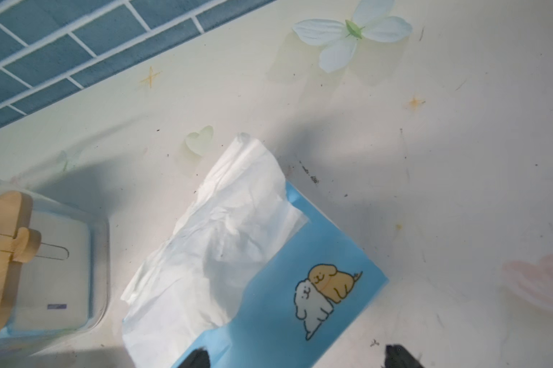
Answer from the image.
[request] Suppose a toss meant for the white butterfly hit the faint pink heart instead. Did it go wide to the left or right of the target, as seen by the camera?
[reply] right
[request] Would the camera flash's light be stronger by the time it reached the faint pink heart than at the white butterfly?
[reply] yes
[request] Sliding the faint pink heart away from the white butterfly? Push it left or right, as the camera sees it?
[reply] right
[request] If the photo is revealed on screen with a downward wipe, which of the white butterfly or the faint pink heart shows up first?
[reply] the white butterfly
